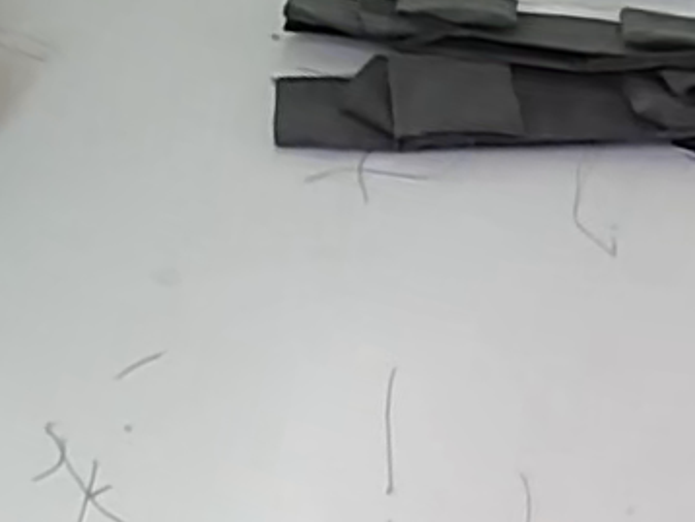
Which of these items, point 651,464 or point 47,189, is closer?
point 651,464

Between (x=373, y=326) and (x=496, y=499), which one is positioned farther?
(x=373, y=326)

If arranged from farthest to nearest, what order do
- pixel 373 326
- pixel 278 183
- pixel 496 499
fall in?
pixel 278 183 > pixel 373 326 > pixel 496 499

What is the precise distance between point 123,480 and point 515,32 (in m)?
0.252

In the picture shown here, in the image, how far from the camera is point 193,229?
45.2 centimetres

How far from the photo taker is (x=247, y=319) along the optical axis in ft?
1.385

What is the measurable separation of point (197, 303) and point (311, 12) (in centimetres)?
15.6

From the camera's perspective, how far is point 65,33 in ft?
1.723

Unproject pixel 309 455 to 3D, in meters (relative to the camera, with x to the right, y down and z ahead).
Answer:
(-0.013, 0.067, 0.391)

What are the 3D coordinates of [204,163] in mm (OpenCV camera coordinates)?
(-61, -41, 479)

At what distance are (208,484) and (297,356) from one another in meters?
0.061

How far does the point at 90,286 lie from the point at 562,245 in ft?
0.607

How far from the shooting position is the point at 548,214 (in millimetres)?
457

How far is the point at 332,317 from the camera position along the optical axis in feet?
1.400

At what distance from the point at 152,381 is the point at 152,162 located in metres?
0.116

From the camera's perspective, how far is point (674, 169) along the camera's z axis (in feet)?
1.562

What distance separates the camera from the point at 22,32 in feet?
1.694

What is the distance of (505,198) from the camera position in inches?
18.17

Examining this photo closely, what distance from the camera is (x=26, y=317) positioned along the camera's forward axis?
16.60 inches

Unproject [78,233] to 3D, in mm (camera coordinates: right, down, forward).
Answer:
(-108, -11, 450)

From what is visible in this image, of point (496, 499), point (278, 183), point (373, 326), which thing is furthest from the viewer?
point (278, 183)

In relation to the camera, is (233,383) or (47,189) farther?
(47,189)

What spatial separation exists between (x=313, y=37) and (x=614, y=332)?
0.189 metres
